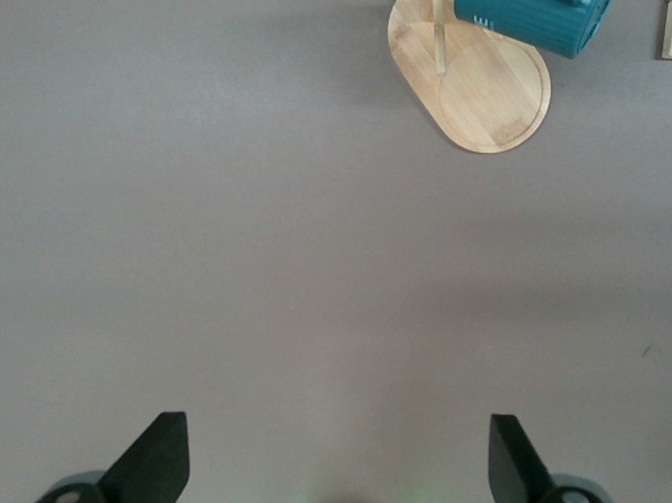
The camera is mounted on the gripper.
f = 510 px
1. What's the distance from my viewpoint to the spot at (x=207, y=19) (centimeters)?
In this image, the depth of the spot at (x=207, y=19) is roughly 59.9 centimeters.
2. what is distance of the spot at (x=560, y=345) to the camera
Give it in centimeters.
The distance between the lens and the spot at (x=560, y=345) is 64.1 centimeters.
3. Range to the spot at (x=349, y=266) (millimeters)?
From the lens, the spot at (x=349, y=266) is about 645 millimeters away.
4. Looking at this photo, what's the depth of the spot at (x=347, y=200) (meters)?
Along the camera's viewing axis, the spot at (x=347, y=200) is 0.628 meters out.
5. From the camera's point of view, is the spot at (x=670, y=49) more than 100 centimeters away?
nope
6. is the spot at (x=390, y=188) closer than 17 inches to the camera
nope
